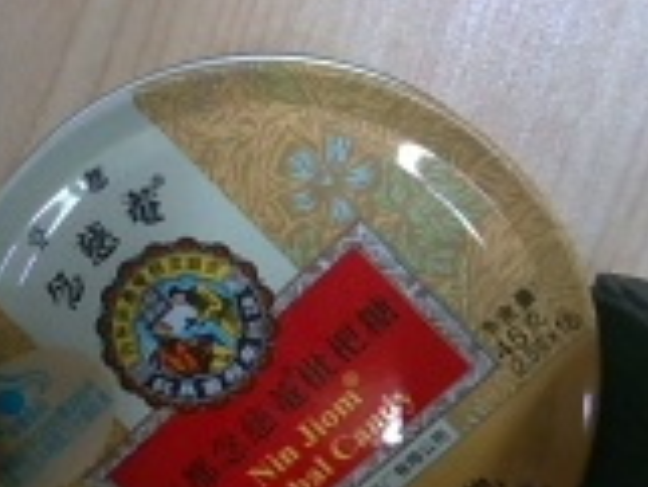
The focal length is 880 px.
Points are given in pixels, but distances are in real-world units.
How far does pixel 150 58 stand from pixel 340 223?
0.136ft

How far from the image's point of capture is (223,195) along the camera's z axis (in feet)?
0.250

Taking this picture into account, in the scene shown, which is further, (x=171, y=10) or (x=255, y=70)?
(x=171, y=10)

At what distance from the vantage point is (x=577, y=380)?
0.275 ft

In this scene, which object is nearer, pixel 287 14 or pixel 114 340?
pixel 114 340

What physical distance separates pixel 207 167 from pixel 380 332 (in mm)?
21

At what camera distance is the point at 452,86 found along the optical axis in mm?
111

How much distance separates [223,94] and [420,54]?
0.041 meters

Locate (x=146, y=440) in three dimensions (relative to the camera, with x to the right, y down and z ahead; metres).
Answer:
(-0.016, 0.018, 0.079)

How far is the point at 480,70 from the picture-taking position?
0.364ft

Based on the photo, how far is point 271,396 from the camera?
80 mm

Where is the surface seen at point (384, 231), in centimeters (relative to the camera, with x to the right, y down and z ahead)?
(0.5, -0.1, 7.9)

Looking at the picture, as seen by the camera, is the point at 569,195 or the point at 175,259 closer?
the point at 175,259

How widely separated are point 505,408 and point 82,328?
0.039 metres

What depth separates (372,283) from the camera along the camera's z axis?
79mm

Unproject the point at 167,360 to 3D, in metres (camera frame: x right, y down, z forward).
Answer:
(-0.014, 0.011, 0.078)

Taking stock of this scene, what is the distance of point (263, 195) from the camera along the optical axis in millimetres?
77

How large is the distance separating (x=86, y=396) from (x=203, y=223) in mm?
19

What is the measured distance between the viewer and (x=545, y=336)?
0.083m

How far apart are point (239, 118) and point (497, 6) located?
0.154 feet

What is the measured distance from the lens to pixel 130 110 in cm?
7.4
